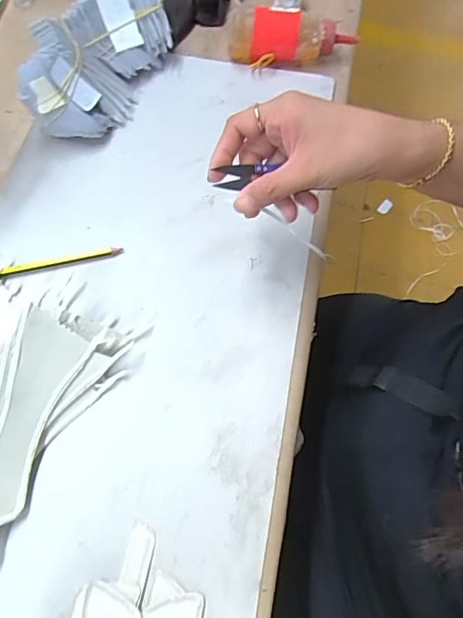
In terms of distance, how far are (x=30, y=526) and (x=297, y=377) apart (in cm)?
23.0

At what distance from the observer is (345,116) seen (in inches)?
11.72

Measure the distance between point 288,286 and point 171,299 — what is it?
4.08 inches

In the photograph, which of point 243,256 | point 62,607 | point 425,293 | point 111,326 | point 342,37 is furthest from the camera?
point 425,293

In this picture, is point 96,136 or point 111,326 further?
point 96,136

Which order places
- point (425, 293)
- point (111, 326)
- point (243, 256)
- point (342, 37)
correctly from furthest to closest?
point (425, 293), point (342, 37), point (243, 256), point (111, 326)

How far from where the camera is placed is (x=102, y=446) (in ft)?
1.17

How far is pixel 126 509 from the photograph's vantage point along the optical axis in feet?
1.12

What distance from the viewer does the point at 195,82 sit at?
1.601 feet

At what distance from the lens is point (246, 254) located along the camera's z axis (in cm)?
42.4

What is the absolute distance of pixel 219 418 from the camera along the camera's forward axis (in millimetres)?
369

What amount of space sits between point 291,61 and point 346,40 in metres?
0.06

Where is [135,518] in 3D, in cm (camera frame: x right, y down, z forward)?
(-7.1, 15.2, 33.9)

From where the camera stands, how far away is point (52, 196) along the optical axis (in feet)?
1.43

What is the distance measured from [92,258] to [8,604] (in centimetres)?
26.4

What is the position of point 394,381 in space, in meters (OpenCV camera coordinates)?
(0.136, 0.060, 0.394)

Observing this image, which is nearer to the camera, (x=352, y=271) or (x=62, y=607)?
(x=62, y=607)

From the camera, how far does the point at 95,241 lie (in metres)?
0.41

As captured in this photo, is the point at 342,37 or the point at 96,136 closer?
the point at 96,136

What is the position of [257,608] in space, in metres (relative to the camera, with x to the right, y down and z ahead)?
(0.017, 0.205, 0.327)

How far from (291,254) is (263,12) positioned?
268mm

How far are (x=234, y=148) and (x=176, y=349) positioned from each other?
0.17 m

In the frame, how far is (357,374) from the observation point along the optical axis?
0.44 m
